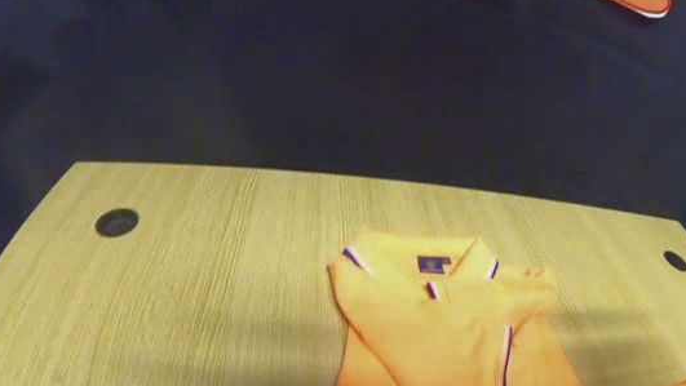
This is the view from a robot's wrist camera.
Q1. What's the z-distance of the shirt at (441,336) from the camera? Use a full sentence.
A1. The shirt at (441,336) lies at roughly 359 millimeters from the camera.

Q2. distance camera the counter at (111,355)
Use a full sentence.
A2. The camera sees the counter at (111,355) at a depth of 315 millimeters.

Q3. Along the viewing direction, how far away is the spot at (523,301)? Use a full sentence.
A3. The estimated depth of the spot at (523,301) from the camera is 406 millimeters.

Q4. The spot at (402,377) and the spot at (380,109): which is further from the camera? Use a full sentence.
A4. Given the spot at (402,377) and the spot at (380,109), the farther one from the lens is the spot at (380,109).

Q5. depth from camera for the spot at (194,209)
Use a full sentence.
A5. The depth of the spot at (194,209) is 535 millimeters.

Q6. Less than 1000 millimeters from the camera: is that where the spot at (138,98) is?
A6. Yes.

Q7. Find the real distance, not the image one, between the shirt at (441,336) and the spot at (350,340). Use a full sentence.
A7. Measured point to point, the shirt at (441,336) and the spot at (350,340) are 87 millimeters apart.

Q8. Tell me if the spot at (350,340) is beyond 750 millimeters from the camera.
A8. No.

